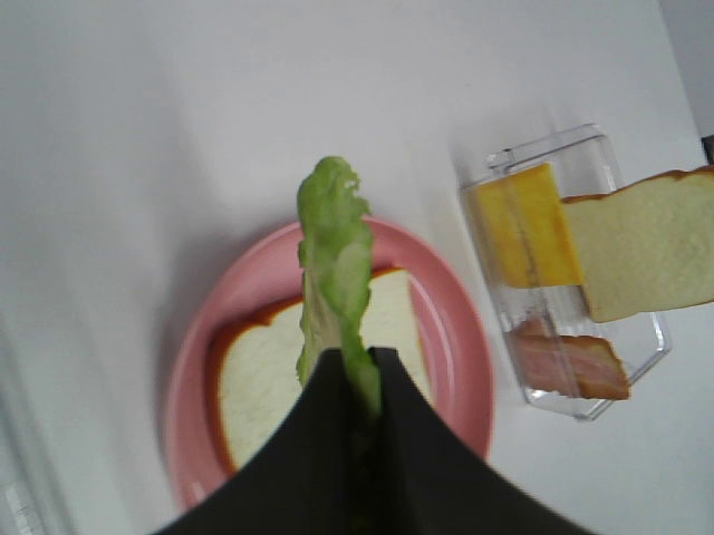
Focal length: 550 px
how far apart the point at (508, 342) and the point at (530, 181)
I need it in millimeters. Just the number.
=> 132
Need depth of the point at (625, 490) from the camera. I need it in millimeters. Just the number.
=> 474
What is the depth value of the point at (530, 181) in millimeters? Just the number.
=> 359
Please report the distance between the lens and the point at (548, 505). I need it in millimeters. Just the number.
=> 419
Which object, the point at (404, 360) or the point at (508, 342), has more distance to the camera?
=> point at (508, 342)
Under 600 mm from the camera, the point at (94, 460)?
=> Yes
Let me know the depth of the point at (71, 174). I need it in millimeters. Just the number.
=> 271
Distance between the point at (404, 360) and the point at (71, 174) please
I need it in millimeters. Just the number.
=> 207
